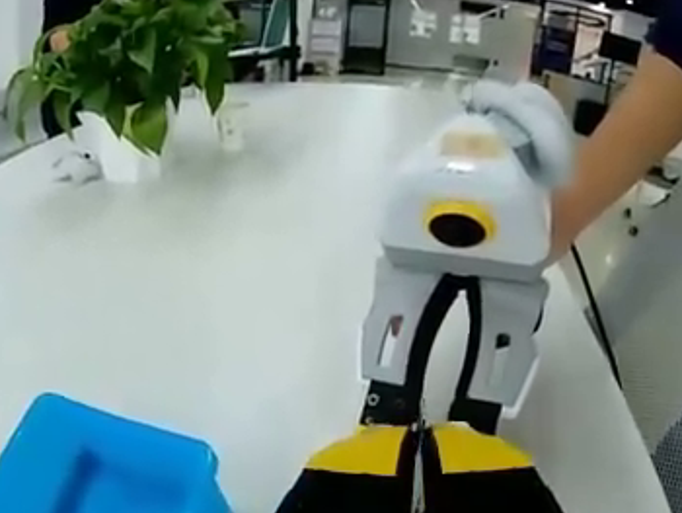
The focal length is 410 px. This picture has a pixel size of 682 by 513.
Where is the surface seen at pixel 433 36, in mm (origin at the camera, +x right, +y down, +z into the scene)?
(1187, -3065, 5004)

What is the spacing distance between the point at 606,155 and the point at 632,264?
0.12m

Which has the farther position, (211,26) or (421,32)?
(421,32)

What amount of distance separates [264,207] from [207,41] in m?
0.26

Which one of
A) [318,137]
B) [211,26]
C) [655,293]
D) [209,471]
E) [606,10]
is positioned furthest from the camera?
[606,10]

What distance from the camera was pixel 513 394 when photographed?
0.16 m

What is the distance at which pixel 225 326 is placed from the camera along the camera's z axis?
32.2cm

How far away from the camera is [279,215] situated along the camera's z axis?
49.8 cm

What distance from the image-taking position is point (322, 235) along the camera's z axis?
0.46 meters

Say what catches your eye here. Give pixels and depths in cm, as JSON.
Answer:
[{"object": "leafy green potted plant", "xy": [137, 55], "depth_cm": 42.4}]

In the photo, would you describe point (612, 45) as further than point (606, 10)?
No

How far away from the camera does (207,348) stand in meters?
0.30

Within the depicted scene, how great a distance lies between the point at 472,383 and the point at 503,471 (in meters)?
0.10

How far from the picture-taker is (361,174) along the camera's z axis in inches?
24.94

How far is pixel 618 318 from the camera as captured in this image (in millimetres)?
291

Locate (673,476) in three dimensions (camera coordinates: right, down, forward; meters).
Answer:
(0.220, 0.160, 0.183)

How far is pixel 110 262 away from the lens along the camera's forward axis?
1.315 feet

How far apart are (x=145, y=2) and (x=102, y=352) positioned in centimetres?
51.0
